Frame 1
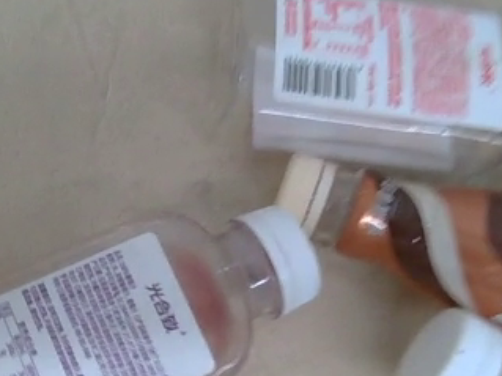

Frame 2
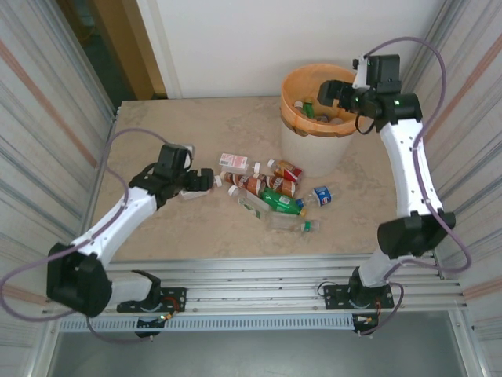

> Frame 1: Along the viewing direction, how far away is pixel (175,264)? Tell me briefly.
Pixel (175,264) is at a depth of 20.6cm.
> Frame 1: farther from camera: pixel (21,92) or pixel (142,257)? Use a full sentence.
Of the two, pixel (21,92) and pixel (142,257), the farther is pixel (21,92).
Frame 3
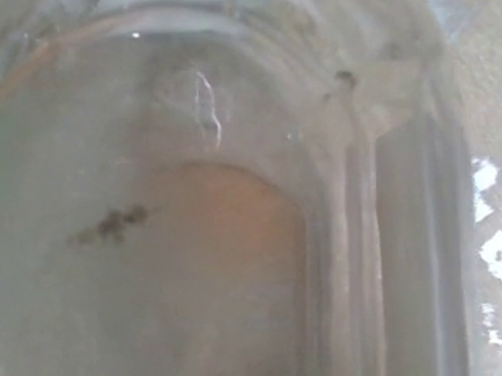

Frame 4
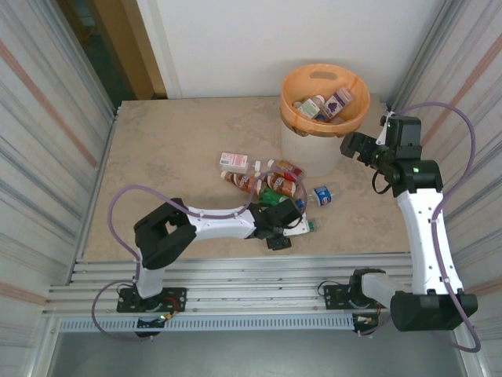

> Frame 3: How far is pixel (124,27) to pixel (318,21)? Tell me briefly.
As the crow flies, pixel (124,27) to pixel (318,21) is 3.3cm.
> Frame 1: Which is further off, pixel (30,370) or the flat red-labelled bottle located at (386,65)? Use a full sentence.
Seen from the camera, of pixel (30,370) and the flat red-labelled bottle located at (386,65) the further one is the flat red-labelled bottle located at (386,65).
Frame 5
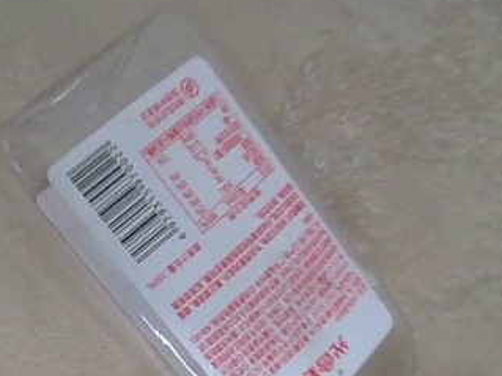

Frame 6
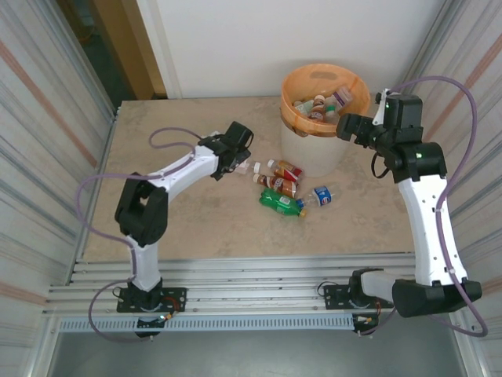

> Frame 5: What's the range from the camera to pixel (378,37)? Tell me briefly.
Pixel (378,37) is at a depth of 24.1cm.
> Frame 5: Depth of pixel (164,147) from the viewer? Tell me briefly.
The camera depth at pixel (164,147) is 15.1cm.
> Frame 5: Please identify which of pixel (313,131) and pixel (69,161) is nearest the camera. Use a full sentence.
Looking at pixel (313,131) and pixel (69,161), the camera sits closer to pixel (69,161).
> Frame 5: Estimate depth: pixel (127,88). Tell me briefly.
The range from the camera to pixel (127,88) is 15.4cm.
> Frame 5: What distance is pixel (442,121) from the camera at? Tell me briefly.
Looking through the camera, pixel (442,121) is about 24.9cm away.
